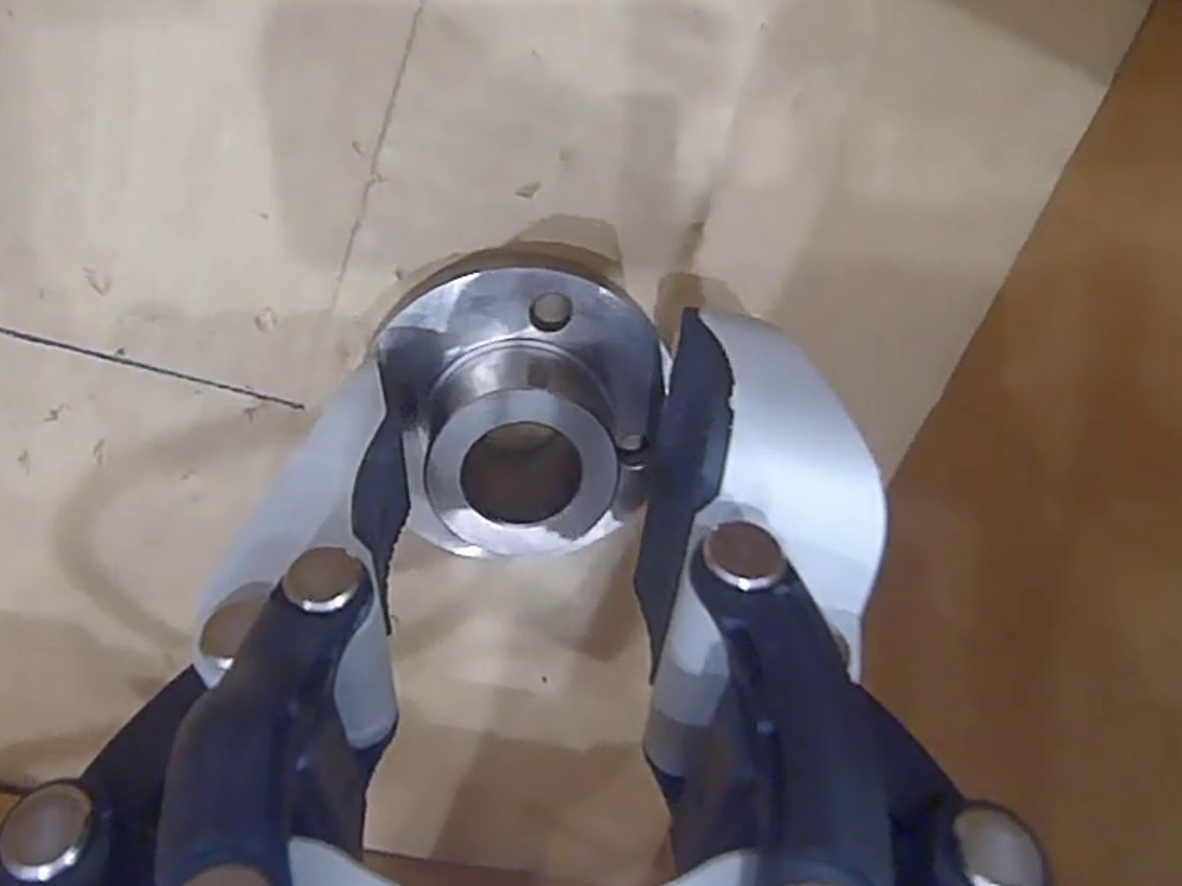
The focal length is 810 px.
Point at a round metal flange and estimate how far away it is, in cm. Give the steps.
Position in the image: (524, 373)
Edge pixels: (501, 254), (557, 552)
Span in the image = √((557 - 501)² + (552 - 254)²) = 303 px
Actual span ≈ 4.7 cm
Distance = focal length × actual span / span in the image = 810 × 4.7 / 303 = 12.6 cm
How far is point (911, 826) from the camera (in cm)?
7.0
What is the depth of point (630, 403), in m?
0.127
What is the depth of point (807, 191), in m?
0.134
